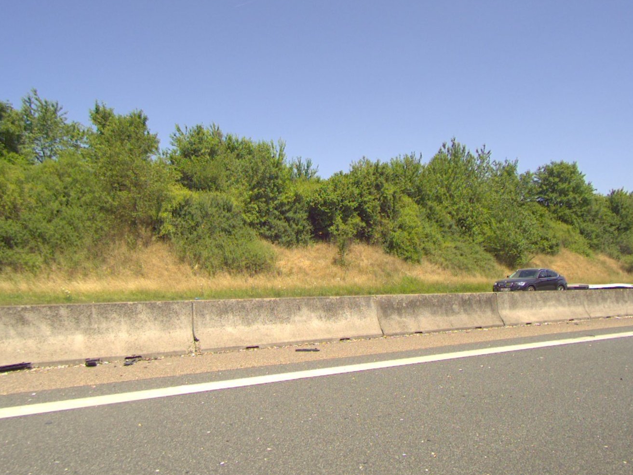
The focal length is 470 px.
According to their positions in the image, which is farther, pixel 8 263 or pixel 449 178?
pixel 449 178

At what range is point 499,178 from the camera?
5670 centimetres

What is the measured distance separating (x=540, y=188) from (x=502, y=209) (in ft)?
75.3

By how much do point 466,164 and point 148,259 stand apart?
4120 centimetres

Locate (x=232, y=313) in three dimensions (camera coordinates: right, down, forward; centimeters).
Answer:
(-142, 122, 781)

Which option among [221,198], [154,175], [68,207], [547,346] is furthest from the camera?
[221,198]

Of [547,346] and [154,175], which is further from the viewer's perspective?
[154,175]

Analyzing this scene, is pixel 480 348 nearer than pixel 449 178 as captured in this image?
Yes

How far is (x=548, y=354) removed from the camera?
26.4 feet

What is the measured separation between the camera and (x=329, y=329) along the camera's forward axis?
884cm

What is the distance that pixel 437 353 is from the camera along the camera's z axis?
7.63m

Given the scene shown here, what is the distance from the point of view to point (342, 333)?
29.7 ft

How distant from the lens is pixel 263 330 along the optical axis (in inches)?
320

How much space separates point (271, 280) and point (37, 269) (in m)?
13.6

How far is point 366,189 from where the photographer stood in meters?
44.9

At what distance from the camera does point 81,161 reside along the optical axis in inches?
1184

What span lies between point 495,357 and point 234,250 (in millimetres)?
25558

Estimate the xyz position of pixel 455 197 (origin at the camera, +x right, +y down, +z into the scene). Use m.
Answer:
(14.86, -4.09, 53.74)

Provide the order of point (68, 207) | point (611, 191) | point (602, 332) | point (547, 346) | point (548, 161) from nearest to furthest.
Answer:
point (547, 346)
point (602, 332)
point (68, 207)
point (548, 161)
point (611, 191)

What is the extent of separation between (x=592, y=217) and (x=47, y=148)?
71.8m

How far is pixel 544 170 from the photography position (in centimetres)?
7438

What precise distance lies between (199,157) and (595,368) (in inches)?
1413

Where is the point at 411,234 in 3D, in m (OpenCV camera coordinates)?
(8.65, -0.27, 45.24)
